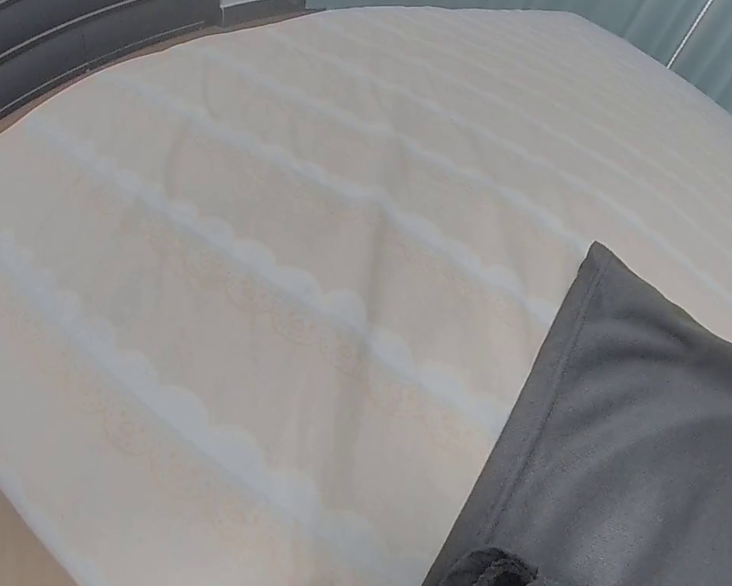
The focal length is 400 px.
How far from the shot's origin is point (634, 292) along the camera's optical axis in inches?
8.21

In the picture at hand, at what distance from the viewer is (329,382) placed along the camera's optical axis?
0.17 metres

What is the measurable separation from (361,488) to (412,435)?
1.20 inches

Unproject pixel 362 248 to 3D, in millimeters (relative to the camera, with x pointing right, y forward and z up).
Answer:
(-2, 221, 24)

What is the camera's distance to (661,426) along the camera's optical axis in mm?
159

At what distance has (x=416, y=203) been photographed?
0.25m

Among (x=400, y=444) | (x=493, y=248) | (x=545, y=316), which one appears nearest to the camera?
(x=400, y=444)

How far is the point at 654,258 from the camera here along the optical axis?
259 millimetres

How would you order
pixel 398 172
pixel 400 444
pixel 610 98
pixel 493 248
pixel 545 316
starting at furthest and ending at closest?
1. pixel 610 98
2. pixel 398 172
3. pixel 493 248
4. pixel 545 316
5. pixel 400 444

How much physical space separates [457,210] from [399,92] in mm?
171

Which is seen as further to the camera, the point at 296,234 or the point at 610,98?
the point at 610,98

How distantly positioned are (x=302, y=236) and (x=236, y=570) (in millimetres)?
159

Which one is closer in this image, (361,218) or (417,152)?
(361,218)

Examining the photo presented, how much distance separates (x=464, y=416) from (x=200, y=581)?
0.405 feet

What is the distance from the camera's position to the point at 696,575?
0.11m

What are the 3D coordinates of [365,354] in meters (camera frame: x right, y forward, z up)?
(-0.001, 0.179, -0.027)

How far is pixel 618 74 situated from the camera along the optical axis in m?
0.63

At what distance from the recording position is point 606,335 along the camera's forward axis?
0.631ft

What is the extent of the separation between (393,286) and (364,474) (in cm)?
9.5

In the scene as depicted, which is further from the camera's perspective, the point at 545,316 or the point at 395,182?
the point at 395,182

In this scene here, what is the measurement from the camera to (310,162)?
0.886 feet

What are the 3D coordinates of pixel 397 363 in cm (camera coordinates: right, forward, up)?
(1.3, 17.8, -3.1)

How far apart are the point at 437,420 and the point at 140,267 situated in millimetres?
163
